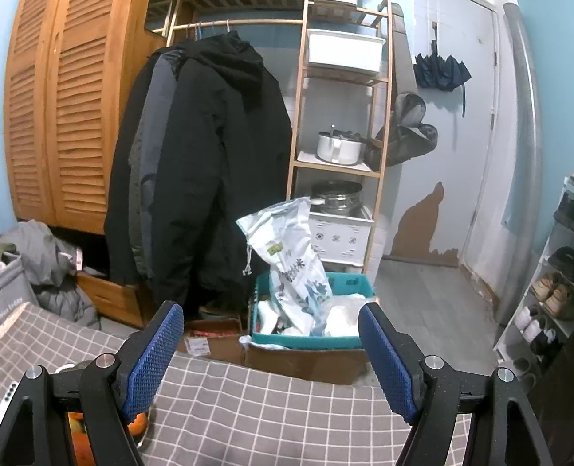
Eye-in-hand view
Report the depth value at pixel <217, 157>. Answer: 65.0 cm
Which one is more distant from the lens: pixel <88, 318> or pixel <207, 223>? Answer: pixel <88, 318>
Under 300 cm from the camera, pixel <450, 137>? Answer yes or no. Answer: yes
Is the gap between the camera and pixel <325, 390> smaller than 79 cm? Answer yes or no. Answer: yes
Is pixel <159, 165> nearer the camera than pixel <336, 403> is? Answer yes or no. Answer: no
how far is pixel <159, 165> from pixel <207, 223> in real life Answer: 21.2 cm
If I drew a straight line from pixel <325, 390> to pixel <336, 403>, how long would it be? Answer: 3.5 cm
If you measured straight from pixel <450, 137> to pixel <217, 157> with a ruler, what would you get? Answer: 149.5 cm
